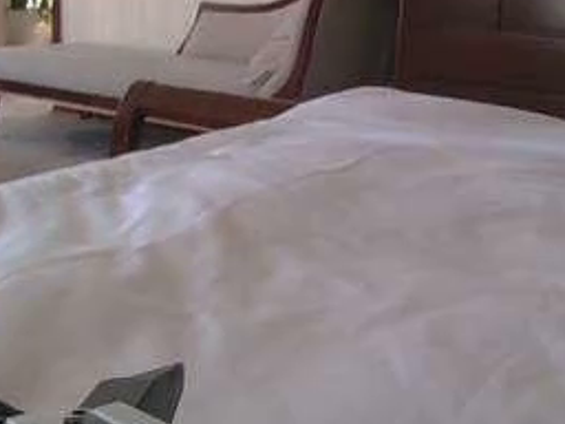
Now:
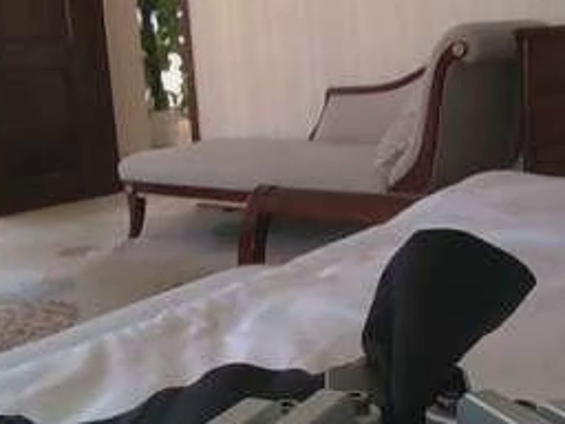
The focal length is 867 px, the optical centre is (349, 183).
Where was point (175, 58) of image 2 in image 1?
out of view
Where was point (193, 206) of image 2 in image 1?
[49, 109]
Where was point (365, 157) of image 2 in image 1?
[234, 75]
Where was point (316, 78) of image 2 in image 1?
out of view
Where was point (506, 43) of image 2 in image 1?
out of view
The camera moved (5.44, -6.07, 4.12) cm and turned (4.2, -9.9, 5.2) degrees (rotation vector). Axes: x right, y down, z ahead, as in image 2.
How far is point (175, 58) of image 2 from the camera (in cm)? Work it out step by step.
In image 1: out of view, so can't triangulate
Depth ≈ 524.3 cm
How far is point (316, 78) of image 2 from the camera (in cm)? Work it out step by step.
In image 1: out of view, so can't triangulate
Depth ≈ 421.2 cm
